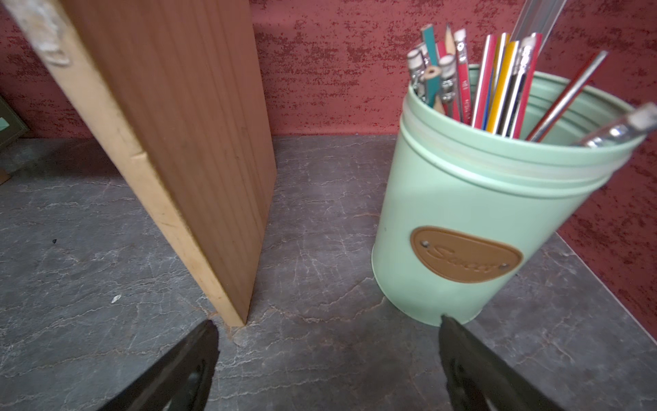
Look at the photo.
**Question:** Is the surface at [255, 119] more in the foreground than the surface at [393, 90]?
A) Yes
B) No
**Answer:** A) Yes

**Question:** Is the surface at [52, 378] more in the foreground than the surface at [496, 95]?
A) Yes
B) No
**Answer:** B) No

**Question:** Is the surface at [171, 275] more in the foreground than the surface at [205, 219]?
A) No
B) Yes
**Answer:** A) No

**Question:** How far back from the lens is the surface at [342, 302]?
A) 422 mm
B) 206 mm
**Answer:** B) 206 mm

